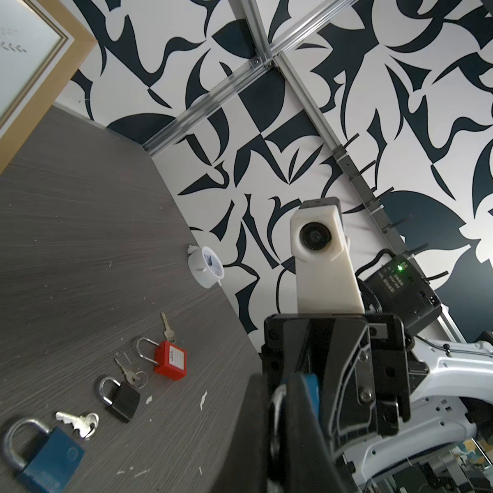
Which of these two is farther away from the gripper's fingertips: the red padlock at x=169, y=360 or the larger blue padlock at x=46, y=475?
the red padlock
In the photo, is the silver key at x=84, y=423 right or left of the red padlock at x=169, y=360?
left
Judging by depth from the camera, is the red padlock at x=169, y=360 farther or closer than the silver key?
farther
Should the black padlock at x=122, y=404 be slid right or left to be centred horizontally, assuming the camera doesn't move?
right
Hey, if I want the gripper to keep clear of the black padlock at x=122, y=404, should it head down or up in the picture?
up
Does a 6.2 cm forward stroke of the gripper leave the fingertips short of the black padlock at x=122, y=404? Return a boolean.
true
